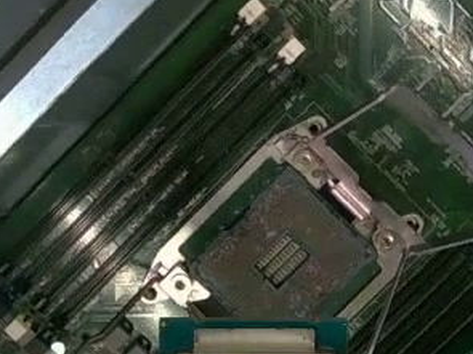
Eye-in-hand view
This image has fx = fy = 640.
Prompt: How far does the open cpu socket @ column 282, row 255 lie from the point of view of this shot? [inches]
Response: 10.2

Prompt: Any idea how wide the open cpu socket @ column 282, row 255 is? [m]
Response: 0.079

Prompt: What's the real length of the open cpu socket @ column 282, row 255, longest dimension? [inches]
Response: 5.3

